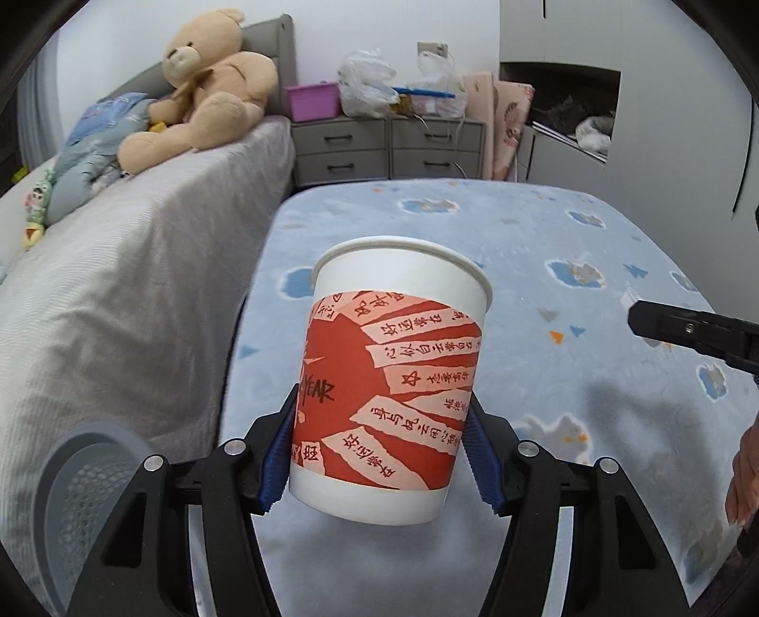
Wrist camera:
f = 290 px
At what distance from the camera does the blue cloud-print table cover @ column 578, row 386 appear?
roughly 0.193 m

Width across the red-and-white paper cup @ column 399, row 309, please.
roughly 0.052 m

